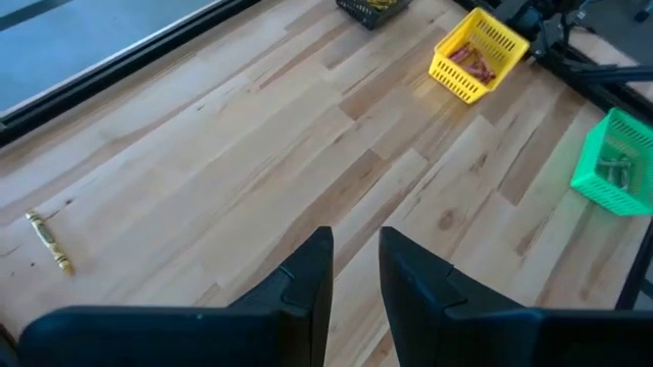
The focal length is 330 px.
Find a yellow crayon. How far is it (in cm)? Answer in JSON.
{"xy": [35, 219], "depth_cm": 37.7}
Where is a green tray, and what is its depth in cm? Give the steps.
Location: (619, 138)
Edges: (611, 109), (611, 211)
Span in pixels = 211 - 109 = 102 px
True span ~ 16.7 cm
Depth = focal length * true span / span in pixels = 330 * 16.7 / 102 = 54.0 cm
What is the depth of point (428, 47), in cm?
59.3
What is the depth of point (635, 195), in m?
0.523
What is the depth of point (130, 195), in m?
0.407
